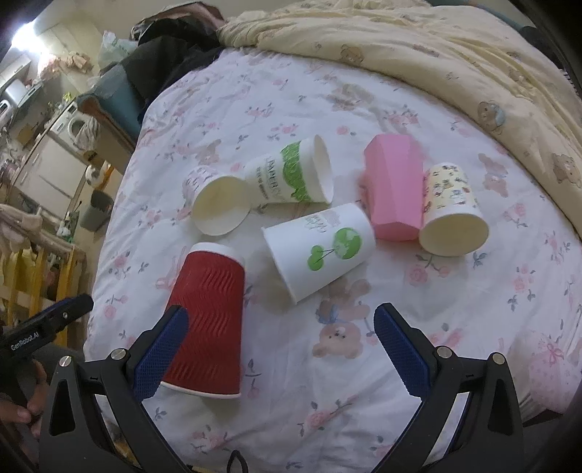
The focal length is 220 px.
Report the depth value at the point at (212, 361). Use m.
0.142
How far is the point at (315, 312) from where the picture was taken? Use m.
0.197
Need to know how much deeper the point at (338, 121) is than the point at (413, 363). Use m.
0.227
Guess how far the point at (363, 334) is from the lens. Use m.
0.175
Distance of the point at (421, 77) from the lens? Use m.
0.238
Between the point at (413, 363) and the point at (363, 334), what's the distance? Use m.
0.116
